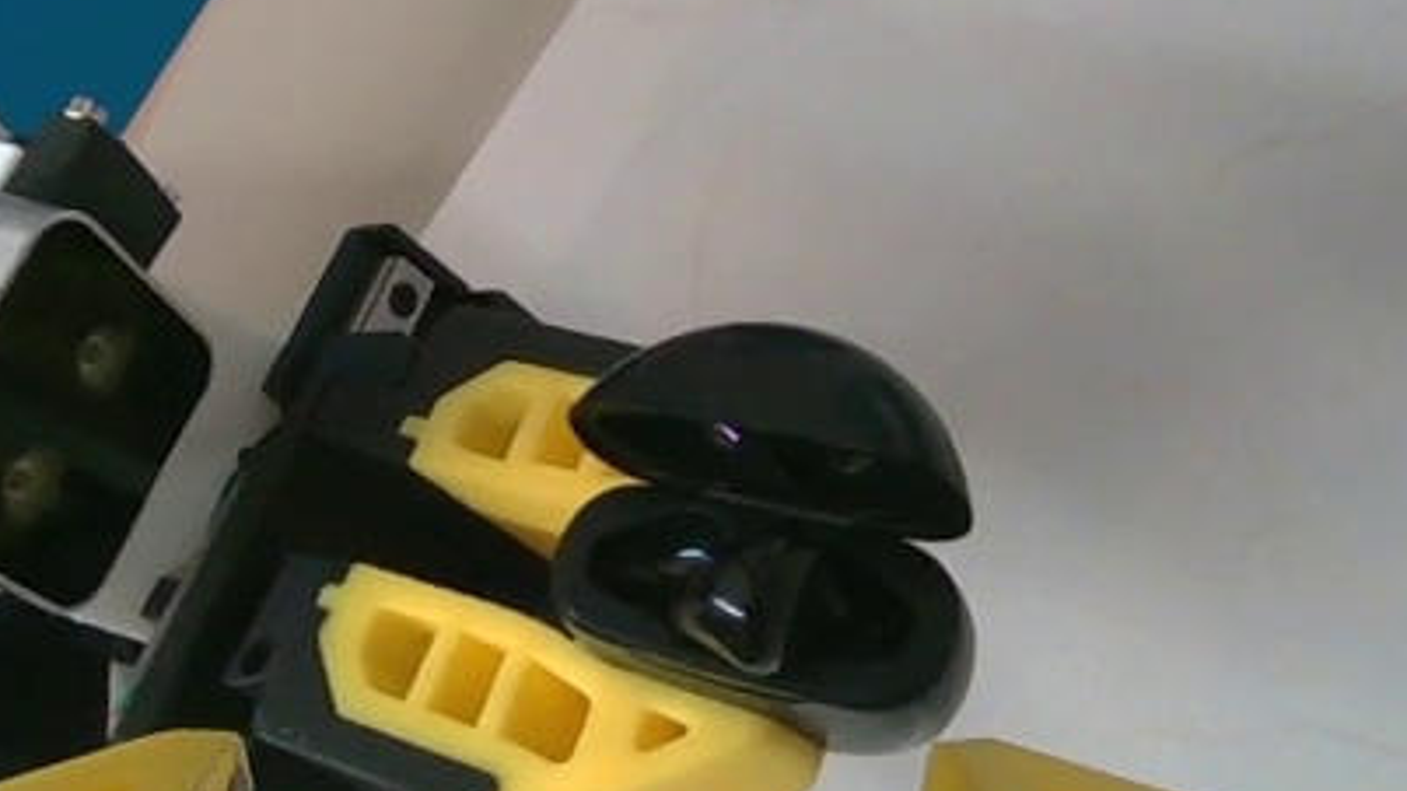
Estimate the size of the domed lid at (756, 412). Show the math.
Physical size ≈ 4.1 cm
Edge pixels: (601, 379), (957, 456)
Size in the image = √((957 - 601)² + (456 - 379)²) = 364 px
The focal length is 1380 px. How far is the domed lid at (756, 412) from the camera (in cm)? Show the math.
Depth = focal length · physical size / size in the image = 1380 · 4.1 / 364 = 15.5 cm
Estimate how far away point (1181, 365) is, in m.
0.353
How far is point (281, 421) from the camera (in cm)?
22.7
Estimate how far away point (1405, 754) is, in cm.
27.9
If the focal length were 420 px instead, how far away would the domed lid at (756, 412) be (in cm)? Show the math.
Depth = focal length · physical size / size in the image = 420 · 4.1 / 364 = 4.7 cm
